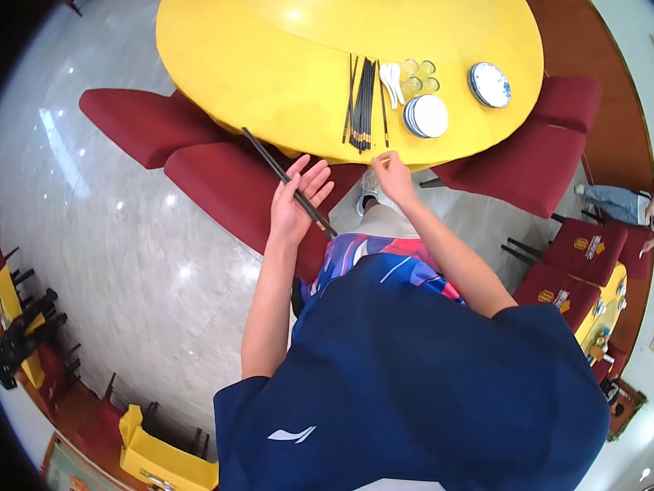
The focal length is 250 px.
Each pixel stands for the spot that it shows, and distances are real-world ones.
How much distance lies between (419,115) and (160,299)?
5.992ft

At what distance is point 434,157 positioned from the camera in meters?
0.658

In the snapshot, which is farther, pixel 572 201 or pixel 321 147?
pixel 572 201

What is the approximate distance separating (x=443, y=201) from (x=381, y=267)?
130.0 cm

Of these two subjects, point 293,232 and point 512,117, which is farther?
point 512,117

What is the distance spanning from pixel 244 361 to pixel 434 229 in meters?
0.411

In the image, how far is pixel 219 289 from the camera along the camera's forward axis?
1460 millimetres

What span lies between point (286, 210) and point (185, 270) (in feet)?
4.388

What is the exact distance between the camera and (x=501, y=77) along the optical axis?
1.767ft

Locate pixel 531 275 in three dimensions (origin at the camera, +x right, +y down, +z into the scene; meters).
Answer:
(1.401, 0.201, 1.302)

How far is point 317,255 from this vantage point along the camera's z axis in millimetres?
532

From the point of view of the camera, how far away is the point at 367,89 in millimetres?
579

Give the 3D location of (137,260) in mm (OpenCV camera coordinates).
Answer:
(-1339, 92, 1382)

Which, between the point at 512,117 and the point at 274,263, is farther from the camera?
the point at 512,117

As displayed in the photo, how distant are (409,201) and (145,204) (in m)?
1.576

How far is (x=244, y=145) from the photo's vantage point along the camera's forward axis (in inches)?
21.86

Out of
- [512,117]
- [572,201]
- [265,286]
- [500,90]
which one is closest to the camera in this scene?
[265,286]

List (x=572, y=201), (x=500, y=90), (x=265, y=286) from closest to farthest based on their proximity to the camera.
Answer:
(x=265, y=286) < (x=500, y=90) < (x=572, y=201)

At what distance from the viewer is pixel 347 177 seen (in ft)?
3.137

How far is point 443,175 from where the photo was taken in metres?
0.989

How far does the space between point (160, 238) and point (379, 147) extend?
144.3 cm

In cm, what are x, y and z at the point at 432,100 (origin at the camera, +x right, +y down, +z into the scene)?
(25.6, -37.3, 51.8)

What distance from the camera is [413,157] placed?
2.117 ft
